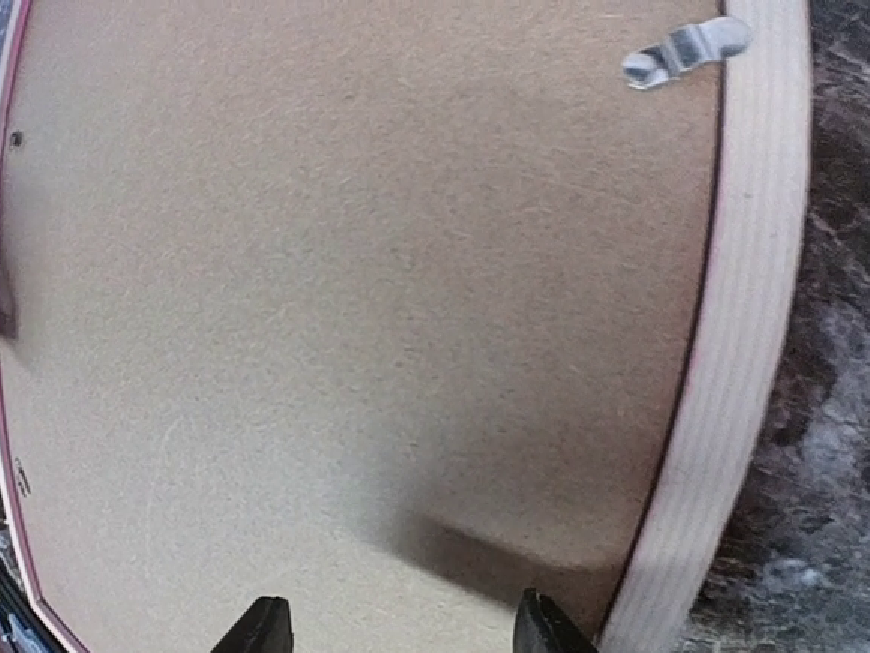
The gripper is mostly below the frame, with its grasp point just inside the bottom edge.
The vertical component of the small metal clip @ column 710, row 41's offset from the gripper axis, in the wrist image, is 108 mm up.
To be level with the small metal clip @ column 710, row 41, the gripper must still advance 20 mm.
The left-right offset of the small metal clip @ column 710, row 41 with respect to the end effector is 52 mm to the right.
